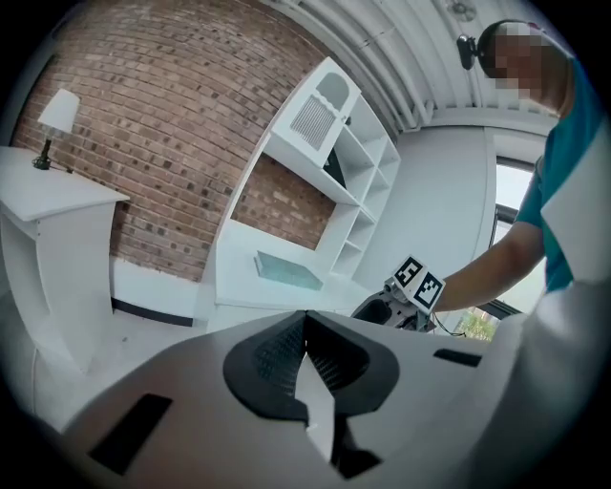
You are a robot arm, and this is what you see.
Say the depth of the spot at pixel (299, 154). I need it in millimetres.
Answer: Somewhere near 602 mm.
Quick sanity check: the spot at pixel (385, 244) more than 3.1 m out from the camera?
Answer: no
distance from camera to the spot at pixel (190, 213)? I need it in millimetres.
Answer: Looks like 675 mm.
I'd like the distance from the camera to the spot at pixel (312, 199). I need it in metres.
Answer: The camera is 1.031 m from the spot at pixel (312, 199).
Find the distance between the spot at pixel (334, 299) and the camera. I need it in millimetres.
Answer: About 543 mm from the camera.
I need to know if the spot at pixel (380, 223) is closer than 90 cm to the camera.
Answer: no
